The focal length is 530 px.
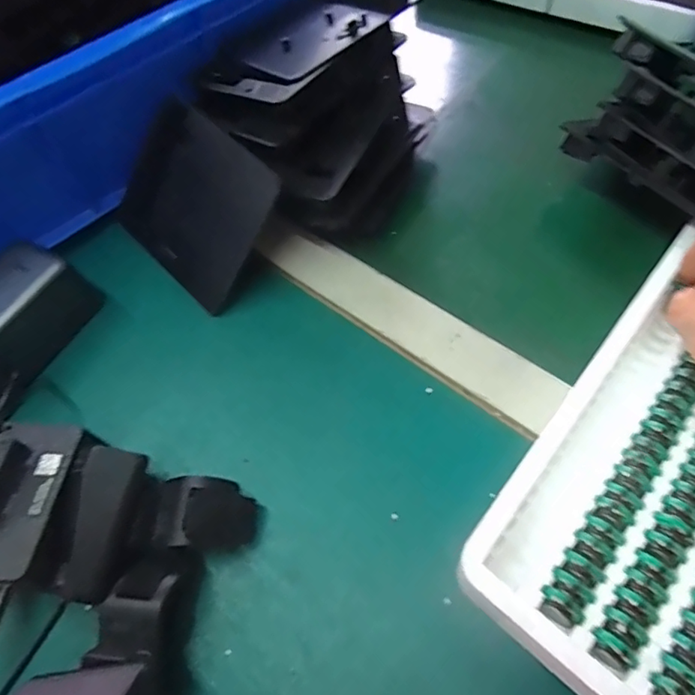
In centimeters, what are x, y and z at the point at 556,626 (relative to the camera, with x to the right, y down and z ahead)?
(9.0, 11.9, 23.4)

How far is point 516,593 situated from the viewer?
0.793 feet

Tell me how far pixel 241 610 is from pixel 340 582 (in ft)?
0.17

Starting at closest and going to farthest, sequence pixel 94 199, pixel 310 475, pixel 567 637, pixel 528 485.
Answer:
pixel 567 637
pixel 528 485
pixel 310 475
pixel 94 199

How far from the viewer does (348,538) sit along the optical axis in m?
0.30

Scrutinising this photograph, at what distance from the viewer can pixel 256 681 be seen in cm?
27.4

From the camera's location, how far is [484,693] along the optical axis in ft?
0.85

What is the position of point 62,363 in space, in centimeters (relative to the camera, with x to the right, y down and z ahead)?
(-19.4, 0.9, 38.6)

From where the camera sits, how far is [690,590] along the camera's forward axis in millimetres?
234

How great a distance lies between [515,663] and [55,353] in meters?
0.34

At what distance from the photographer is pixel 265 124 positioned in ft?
1.21

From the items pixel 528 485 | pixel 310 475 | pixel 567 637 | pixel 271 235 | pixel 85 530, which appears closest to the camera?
pixel 567 637

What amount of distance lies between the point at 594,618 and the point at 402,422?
0.456 ft

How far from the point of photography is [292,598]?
28.7 cm

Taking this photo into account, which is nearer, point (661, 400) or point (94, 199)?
point (661, 400)

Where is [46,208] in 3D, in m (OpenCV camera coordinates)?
(-0.223, -0.105, 0.408)

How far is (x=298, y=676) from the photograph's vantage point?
272mm

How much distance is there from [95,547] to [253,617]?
0.281 ft

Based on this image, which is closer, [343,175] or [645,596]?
[645,596]

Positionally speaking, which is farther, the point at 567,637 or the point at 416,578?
the point at 416,578

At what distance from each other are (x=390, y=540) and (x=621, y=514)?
0.12 metres

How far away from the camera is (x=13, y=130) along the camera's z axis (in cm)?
35.1

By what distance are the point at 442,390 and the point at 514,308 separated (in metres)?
0.12
